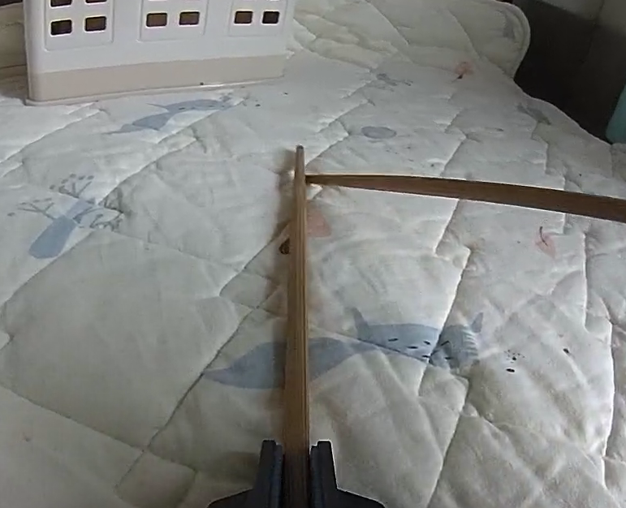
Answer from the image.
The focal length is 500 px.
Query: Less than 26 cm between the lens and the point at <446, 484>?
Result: Yes
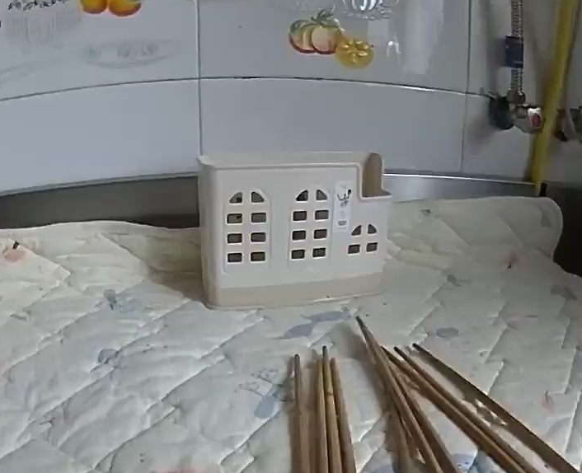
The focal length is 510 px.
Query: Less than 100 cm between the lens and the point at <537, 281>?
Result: Yes
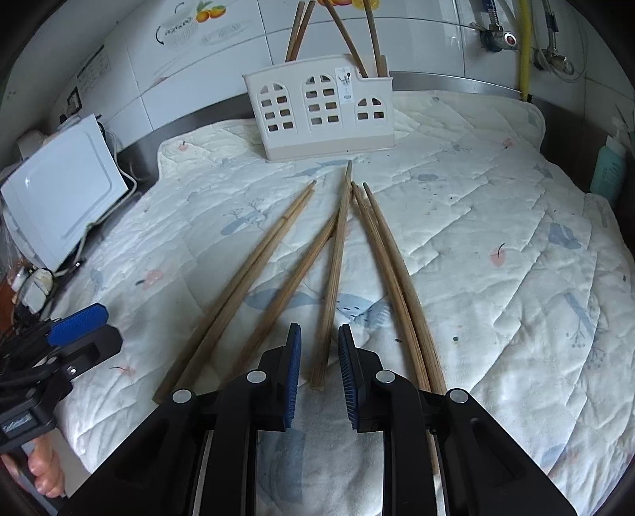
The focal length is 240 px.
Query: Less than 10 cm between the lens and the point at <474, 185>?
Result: No
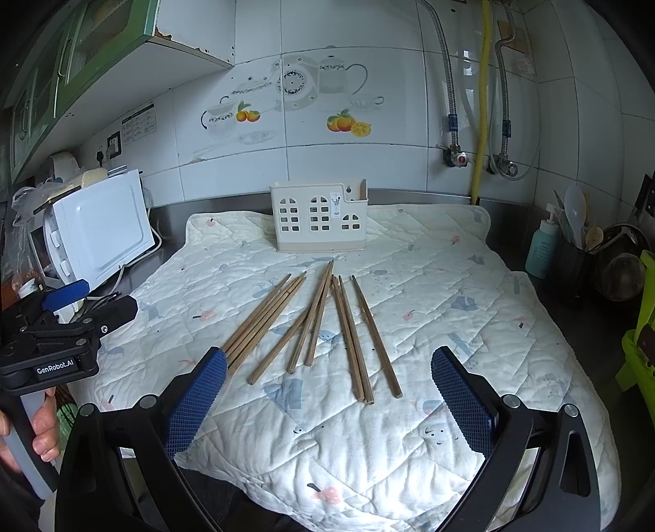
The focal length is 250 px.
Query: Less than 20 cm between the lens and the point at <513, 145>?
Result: No
